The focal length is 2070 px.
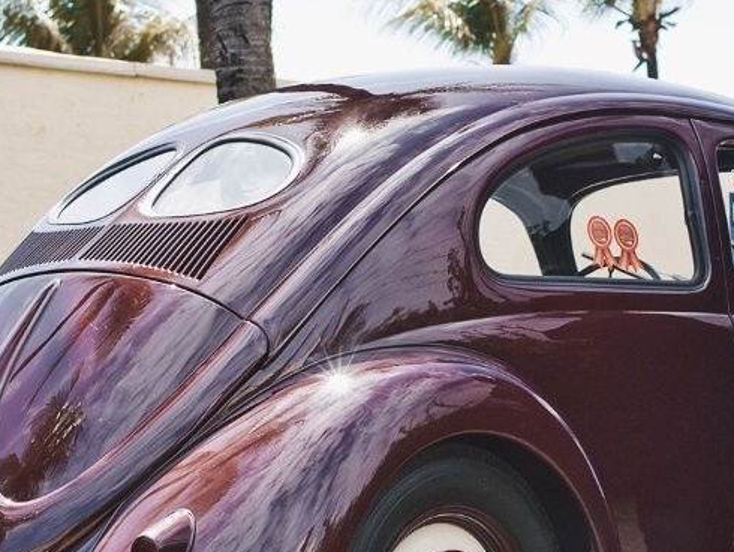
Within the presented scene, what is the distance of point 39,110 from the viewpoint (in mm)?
11904

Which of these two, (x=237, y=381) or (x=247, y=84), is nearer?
(x=237, y=381)

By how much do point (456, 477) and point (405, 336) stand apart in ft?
1.24

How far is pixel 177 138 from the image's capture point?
544 centimetres

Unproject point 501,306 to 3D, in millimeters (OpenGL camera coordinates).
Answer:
(323, -74, -4982)

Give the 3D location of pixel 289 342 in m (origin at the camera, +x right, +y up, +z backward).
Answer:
(-0.17, -0.15, -4.70)

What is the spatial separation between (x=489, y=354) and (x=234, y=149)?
0.88 m

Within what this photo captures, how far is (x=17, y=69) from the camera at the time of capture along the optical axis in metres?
11.9

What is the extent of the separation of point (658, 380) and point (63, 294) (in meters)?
1.47

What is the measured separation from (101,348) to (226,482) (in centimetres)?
52

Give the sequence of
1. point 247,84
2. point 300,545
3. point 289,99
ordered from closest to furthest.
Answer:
point 300,545, point 289,99, point 247,84

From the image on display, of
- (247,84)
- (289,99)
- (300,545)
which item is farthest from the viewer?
(247,84)

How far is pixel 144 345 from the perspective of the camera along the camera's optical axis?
186 inches

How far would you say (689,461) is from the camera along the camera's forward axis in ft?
16.9

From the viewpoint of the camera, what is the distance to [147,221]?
5.08 meters

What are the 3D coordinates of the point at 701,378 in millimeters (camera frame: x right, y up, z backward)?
(854, -262, -5248)

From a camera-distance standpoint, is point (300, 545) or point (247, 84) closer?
point (300, 545)

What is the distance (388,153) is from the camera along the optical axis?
5.06m

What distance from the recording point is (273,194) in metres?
5.01

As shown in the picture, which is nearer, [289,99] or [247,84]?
[289,99]

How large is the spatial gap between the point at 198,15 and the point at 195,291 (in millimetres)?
27947

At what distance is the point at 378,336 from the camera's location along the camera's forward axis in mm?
4793

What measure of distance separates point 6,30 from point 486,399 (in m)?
36.3
